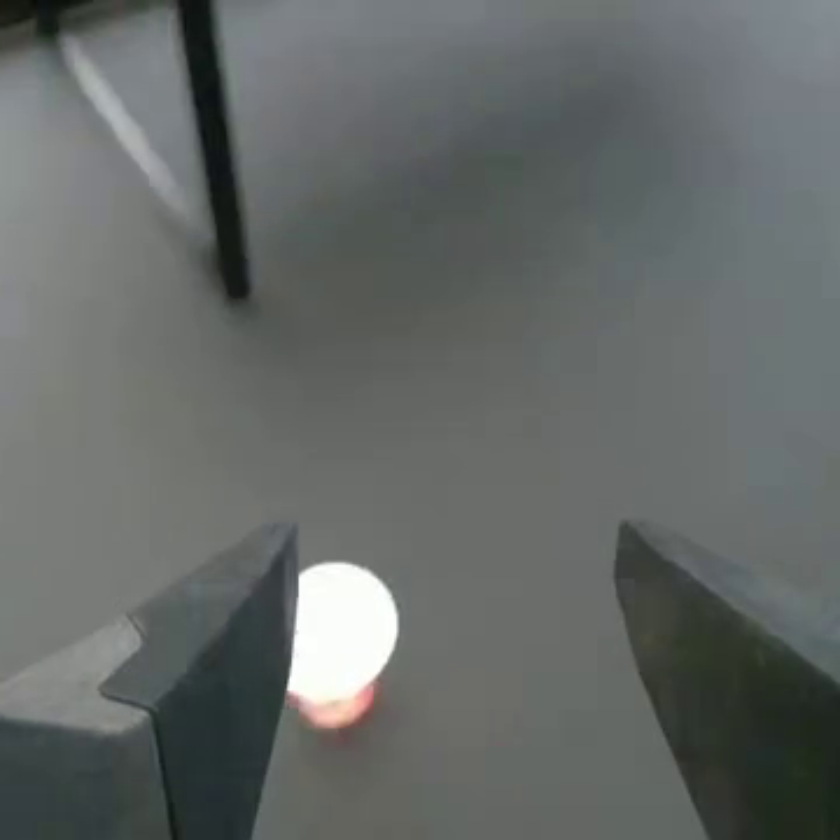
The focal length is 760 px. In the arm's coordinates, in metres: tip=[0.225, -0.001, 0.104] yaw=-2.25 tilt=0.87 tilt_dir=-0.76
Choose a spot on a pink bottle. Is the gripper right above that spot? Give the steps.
Pink bottle: pixel (334, 640)
Going straight down, the gripper lands at: (380, 703)
Error right in the image ≈ -0.015 m
Error up in the image ≈ 0.002 m
Image right, in the arm's axes = (cos(yaw), sin(yaw)) = (cos(-2.25), sin(-2.25)) = (-0.628, -0.778)
Image up, in the arm's axes = (-sin(yaw), cos(yaw)) = (0.778, -0.628)
Move = error right × image right + error up × image up = -0.015 × (-0.628, -0.778) + 0.002 × (0.778, -0.628) = (0.011, 0.010) m
Target = tip + move = (0.225, -0.001) + (0.011, 0.010) = (0.236, 0.009) m
Distance to move = √(0.011² + 0.010²) = 0.015 m
Lined up (within 0.02 m)? 0.015 < 0.02, so yes
